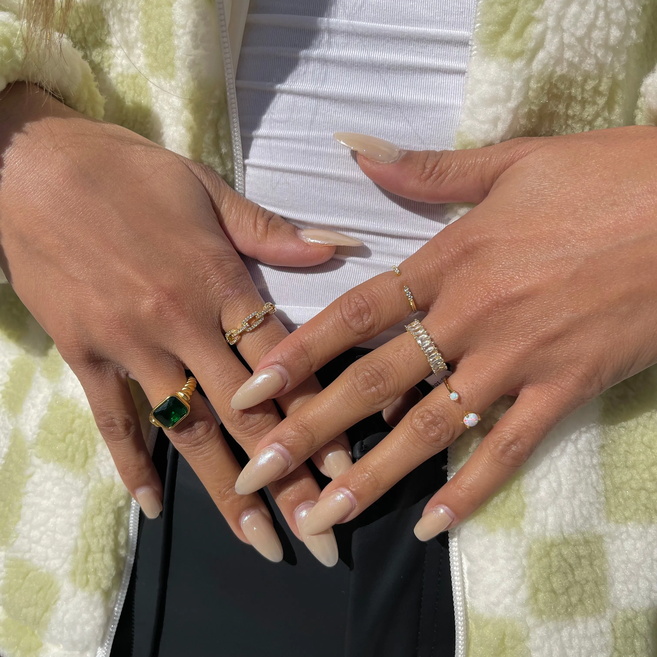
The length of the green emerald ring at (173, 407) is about 21 millimetres.
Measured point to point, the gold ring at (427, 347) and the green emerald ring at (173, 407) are 90 millimetres apart.
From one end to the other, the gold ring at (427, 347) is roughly 20 millimetres.
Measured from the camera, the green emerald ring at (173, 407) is 249 millimetres away.
